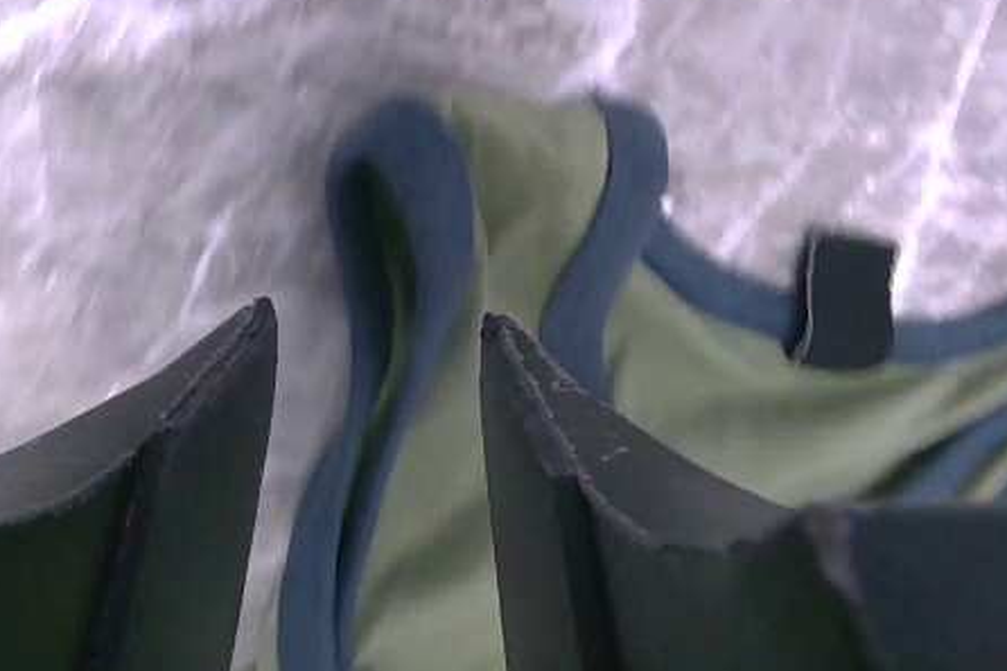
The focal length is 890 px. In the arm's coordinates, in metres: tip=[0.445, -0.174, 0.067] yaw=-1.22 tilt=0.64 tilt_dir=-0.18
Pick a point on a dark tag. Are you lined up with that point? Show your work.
Dark tag: at (845, 301)
Where the gripper would land if lowered straight down: (304, 228)
Error right in the image ≈ 0.155 m
Error up in the image ≈ -0.037 m
Image right, in the arm's axes = (cos(yaw), sin(yaw)) = (cos(-1.22), sin(-1.22)) = (0.344, -0.939)
Image up, in the arm's axes = (-sin(yaw), cos(yaw)) = (0.939, 0.344)
Move = error right * image right + error up * image up = 0.155 * (0.344, -0.939) + (-0.037) * (0.939, 0.344) = (0.019, -0.158) m
Target = tip + move = (0.445, -0.174) + (0.019, -0.158) = (0.464, -0.332) m
Distance to move = sqrt(0.019^2 + (-0.158)^2) = 0.159 m
Lined up (within 0.02 m)? 0.159 >= 0.02, so no
